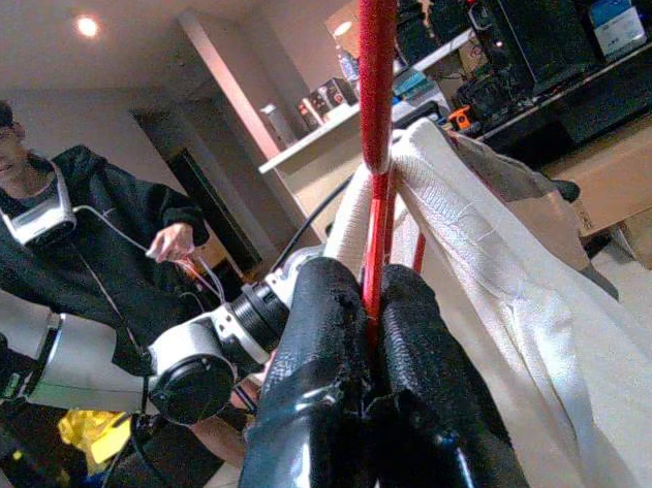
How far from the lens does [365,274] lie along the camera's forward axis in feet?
0.270

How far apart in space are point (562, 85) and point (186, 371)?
3.957 ft

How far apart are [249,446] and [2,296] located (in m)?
0.364

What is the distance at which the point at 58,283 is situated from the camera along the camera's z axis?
101.6cm

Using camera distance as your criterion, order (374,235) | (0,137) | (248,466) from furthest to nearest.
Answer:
1. (0,137)
2. (374,235)
3. (248,466)

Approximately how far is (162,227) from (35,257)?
11.73 inches

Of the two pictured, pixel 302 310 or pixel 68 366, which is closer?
pixel 302 310

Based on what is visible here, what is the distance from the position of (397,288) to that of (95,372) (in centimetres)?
33.7

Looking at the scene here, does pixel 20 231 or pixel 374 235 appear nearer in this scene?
pixel 374 235

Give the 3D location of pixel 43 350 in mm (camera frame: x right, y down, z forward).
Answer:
(-218, 82, 322)

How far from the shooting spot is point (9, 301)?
330 mm

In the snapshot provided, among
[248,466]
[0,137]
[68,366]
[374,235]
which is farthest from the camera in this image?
[0,137]

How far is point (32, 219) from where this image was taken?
3.293ft

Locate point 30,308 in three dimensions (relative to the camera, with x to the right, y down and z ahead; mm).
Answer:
(-238, 52, 336)

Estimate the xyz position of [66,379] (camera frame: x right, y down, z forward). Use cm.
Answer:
(-20.3, 10.6, 32.6)

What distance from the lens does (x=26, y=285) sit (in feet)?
3.315

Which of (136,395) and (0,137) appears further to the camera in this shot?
(0,137)

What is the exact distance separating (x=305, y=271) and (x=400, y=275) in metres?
0.020

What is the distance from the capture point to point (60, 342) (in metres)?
0.329

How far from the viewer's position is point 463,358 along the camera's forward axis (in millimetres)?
67

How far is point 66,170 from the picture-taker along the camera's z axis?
3.458 feet

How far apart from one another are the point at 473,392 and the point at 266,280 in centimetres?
33.9

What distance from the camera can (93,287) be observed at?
1.033m
